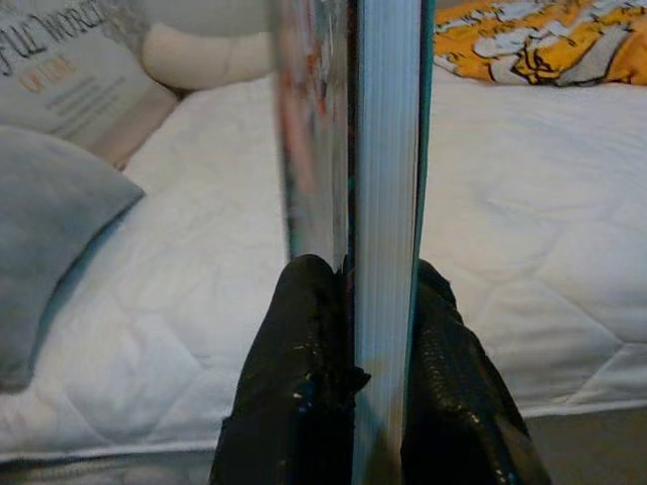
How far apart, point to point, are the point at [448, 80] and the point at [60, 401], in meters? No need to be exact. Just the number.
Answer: 0.81
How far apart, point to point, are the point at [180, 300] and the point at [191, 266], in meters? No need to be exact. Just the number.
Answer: 0.06
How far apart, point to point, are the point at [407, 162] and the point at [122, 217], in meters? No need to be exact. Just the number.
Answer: 0.70
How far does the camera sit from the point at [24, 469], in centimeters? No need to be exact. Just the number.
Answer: 42
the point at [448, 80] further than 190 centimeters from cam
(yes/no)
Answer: no
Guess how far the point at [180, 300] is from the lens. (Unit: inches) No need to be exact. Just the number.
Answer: 19
